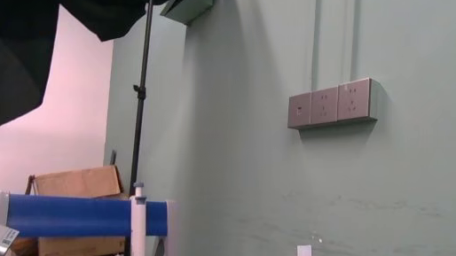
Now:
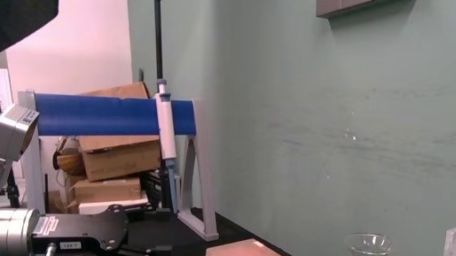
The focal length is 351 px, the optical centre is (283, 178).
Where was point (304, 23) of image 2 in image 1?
[276, 131]
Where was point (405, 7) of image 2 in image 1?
[366, 129]
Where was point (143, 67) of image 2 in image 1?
[116, 149]
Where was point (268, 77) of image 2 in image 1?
[240, 174]
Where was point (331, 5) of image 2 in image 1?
[301, 120]
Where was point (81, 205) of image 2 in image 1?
out of view
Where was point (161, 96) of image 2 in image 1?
[136, 198]
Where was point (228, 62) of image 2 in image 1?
[202, 156]
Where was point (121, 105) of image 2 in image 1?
[96, 206]
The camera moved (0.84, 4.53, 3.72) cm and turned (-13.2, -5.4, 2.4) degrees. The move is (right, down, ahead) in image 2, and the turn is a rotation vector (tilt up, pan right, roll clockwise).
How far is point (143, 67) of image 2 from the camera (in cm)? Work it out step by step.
Same point in image 1: (116, 149)
Lens distortion: small
Without the rotation = (116, 149) rotated by (13.2, 5.4, -2.4) degrees = (146, 74)
Disparity in y = 74 − 67 = 7 px, too small to triangulate
Depth ≈ 226.3 cm
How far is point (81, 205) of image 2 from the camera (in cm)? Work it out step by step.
Same point in image 1: out of view, so can't triangulate
Depth ≈ 163.4 cm
